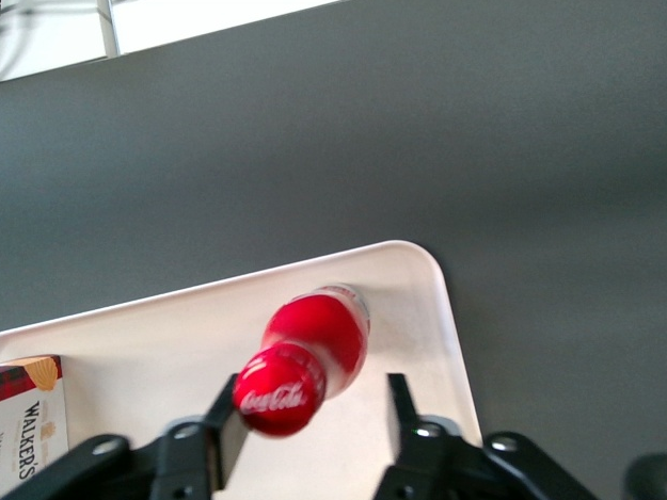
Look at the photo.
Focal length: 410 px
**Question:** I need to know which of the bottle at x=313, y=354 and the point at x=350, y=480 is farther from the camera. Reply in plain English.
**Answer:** The point at x=350, y=480, I'd say.

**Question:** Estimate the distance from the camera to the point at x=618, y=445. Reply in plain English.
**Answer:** I'd estimate 28.5 centimeters.

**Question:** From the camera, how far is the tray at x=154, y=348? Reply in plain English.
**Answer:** The tray at x=154, y=348 sits about 31.8 centimeters away.

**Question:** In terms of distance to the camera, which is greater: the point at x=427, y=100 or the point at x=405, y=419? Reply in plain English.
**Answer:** The point at x=427, y=100 is further away.

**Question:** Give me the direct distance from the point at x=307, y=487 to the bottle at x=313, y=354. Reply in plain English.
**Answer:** Somewhere around 21.8 centimeters.

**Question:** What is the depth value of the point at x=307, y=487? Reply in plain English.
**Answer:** 30.3 centimeters, roughly.

